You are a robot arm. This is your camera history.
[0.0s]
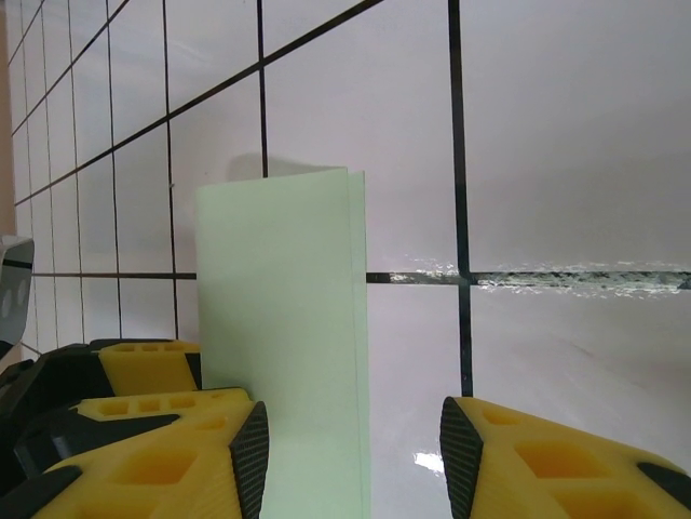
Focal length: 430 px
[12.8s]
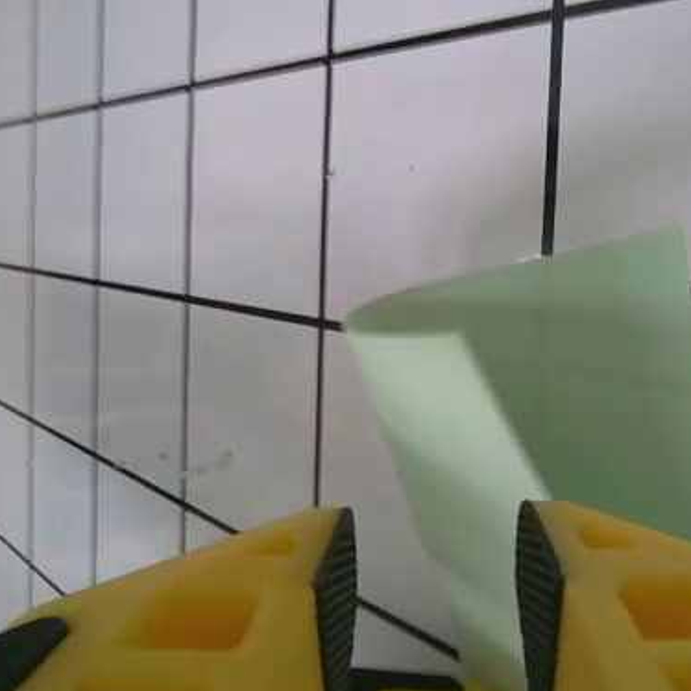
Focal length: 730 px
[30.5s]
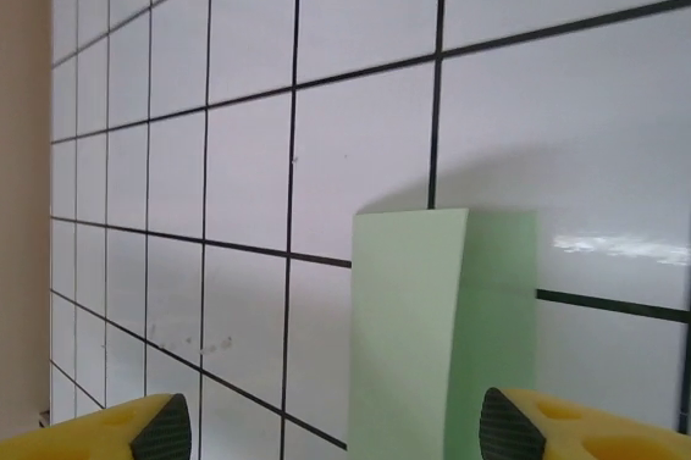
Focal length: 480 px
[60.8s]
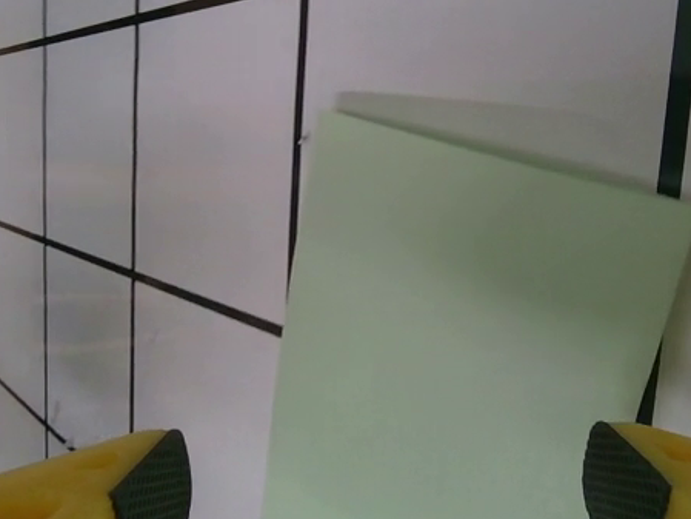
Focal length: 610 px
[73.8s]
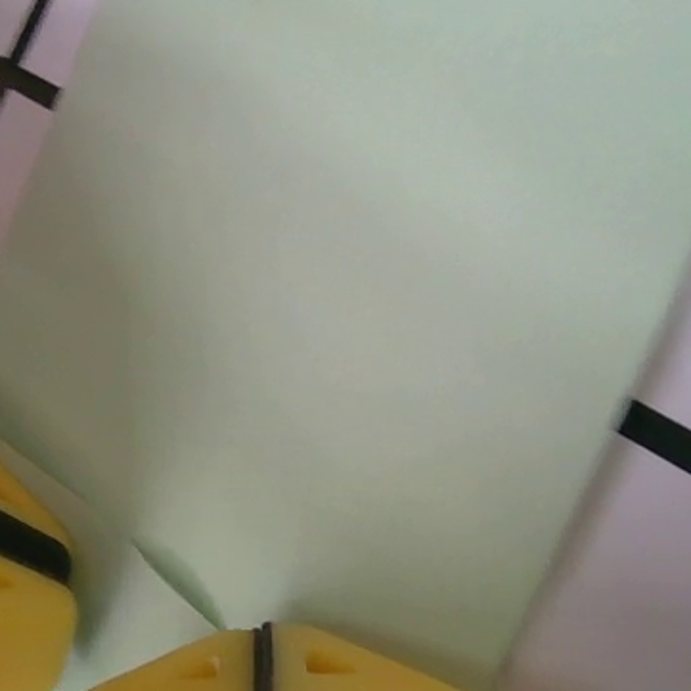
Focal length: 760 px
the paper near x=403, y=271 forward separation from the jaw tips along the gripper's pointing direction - 23 mm
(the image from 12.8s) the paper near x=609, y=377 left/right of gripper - right
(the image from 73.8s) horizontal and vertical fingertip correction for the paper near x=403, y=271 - right: 17 mm / up: 44 mm
